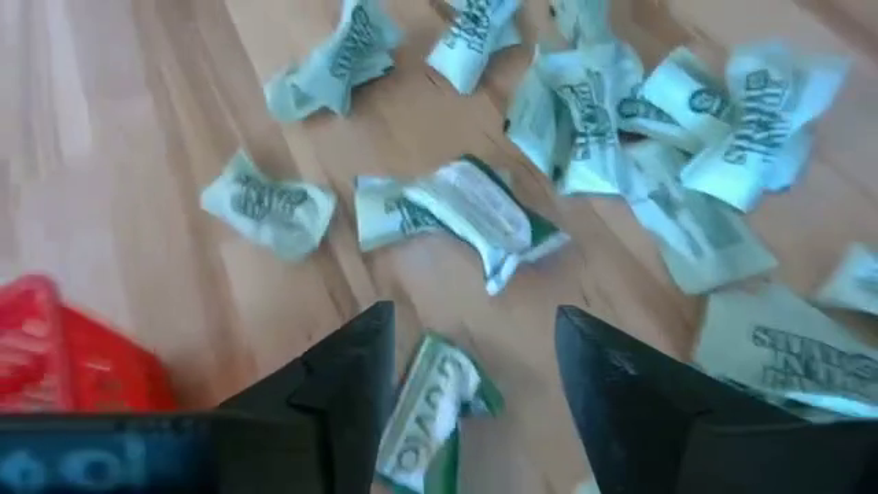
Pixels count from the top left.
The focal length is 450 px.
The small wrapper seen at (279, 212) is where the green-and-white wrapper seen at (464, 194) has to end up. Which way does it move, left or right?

Left.

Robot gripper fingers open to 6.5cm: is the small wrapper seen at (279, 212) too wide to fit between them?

No.

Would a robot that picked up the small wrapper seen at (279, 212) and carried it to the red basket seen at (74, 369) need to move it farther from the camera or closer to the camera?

Closer.

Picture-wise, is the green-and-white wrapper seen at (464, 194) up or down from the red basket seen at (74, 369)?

Up.

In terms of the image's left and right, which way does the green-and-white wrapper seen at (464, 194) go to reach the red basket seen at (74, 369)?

Left.

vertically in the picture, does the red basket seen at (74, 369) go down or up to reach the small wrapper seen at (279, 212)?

Up.

